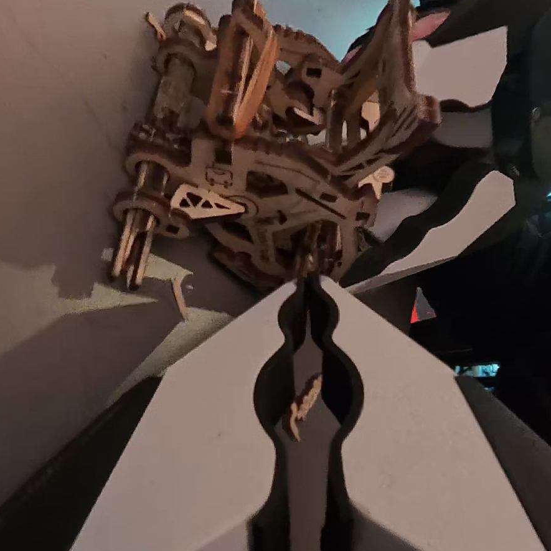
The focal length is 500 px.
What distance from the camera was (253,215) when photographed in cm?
13.4

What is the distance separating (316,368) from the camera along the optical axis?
0.217 metres

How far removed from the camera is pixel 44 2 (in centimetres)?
11.8

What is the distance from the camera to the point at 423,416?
0.082 meters

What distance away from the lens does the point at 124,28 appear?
14.0 cm

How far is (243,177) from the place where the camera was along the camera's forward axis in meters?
0.124

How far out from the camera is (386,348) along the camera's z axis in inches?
3.95

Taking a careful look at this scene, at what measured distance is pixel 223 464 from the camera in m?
0.075
